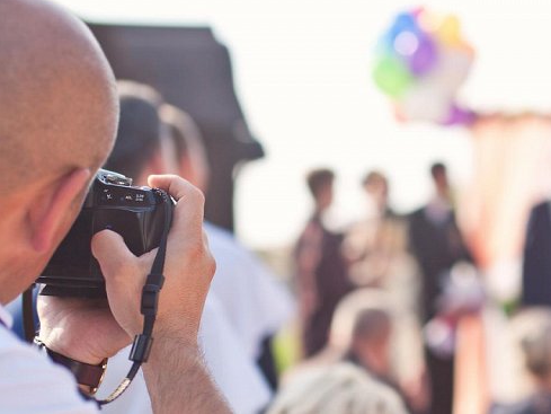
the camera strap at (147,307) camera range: 1.4 m.
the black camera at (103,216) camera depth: 1.4 m.
